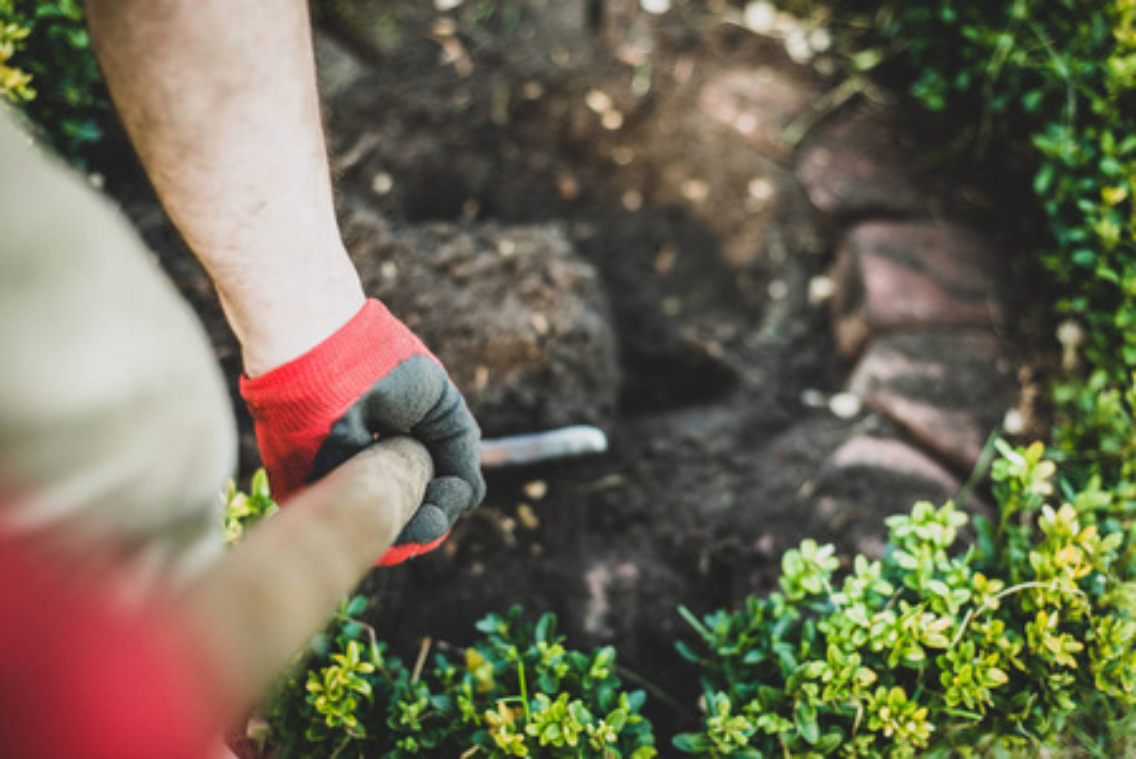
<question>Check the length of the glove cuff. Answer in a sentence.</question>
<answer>My estimate is 9.1 cm.</answer>
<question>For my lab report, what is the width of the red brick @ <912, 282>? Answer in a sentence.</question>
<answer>I'd estimate 9.0 cm.</answer>
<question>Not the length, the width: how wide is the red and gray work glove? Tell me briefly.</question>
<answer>Close to 11.1 cm.</answer>
